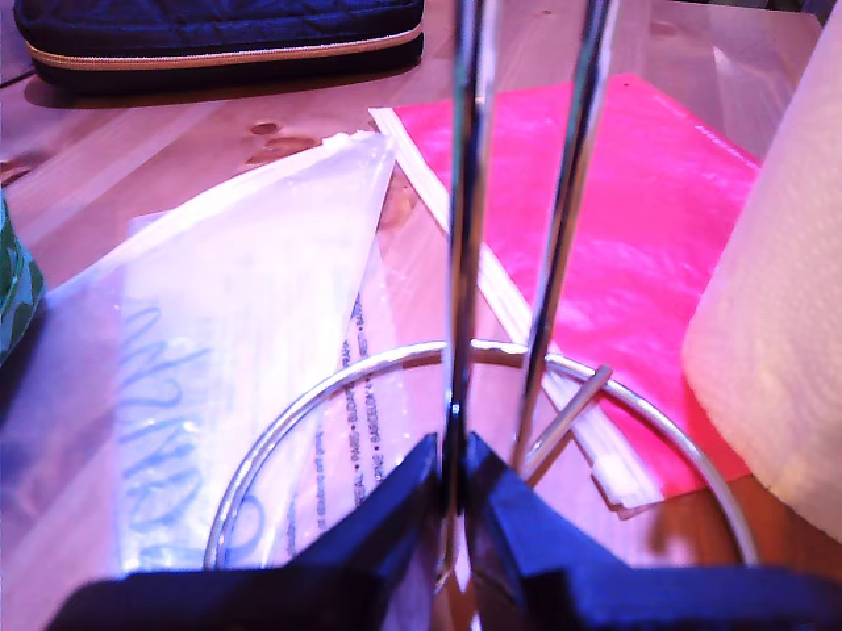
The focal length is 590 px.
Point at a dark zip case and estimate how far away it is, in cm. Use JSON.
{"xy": [225, 32], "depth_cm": 34.0}
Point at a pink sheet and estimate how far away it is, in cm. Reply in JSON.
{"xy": [658, 212], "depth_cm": 26.5}
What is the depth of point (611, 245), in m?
0.25
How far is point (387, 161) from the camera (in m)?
0.30
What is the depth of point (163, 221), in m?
0.26
